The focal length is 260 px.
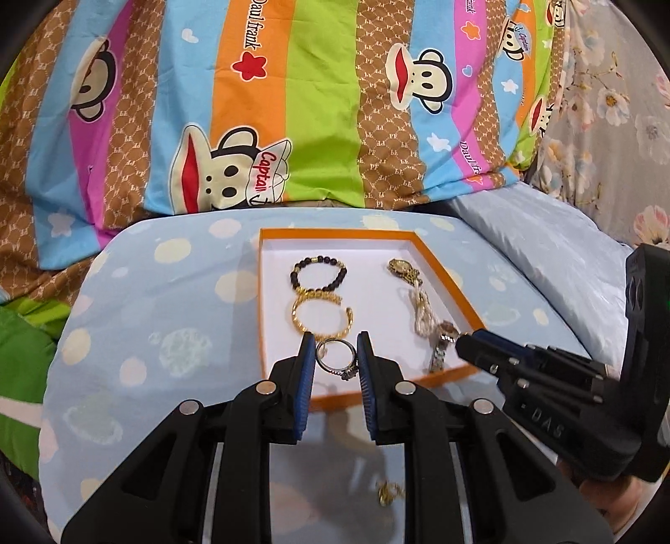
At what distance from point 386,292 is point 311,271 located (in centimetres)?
8.8

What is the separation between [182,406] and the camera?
65 mm

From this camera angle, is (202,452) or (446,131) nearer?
(202,452)

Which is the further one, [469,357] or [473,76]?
[473,76]

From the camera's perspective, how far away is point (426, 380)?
0.177 m

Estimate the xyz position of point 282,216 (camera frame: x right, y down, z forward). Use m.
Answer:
(-0.080, -0.086, 0.385)

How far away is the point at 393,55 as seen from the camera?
0.430 meters

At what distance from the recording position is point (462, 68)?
46.2 cm

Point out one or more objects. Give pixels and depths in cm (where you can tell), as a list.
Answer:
- silver watch (442,343): 22.8 cm
- black bead bracelet (318,273)
- gold watch (402,267): 30.9 cm
- pale blue pillow (545,250): 39.1 cm
- gold bangle (323,314)
- silver ring (337,356)

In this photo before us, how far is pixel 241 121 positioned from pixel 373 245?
30.3 cm

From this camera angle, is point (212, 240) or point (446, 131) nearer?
point (212, 240)

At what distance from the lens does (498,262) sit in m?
0.388

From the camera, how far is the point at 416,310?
0.271m

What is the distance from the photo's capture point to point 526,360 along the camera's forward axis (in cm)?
12.5

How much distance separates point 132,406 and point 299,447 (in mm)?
139

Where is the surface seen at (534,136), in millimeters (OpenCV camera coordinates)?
(805, -545, 693)

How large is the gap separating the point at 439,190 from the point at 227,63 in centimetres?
48.9

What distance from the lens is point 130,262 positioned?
25.5 centimetres
